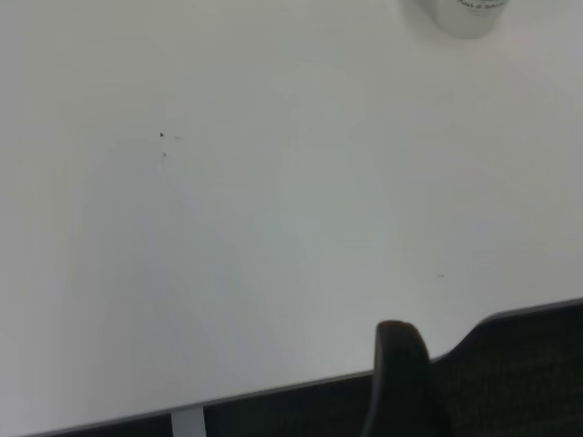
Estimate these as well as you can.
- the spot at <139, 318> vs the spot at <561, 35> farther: spot at <561, 35>
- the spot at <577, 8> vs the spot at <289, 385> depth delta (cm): 16
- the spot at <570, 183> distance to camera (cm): 54
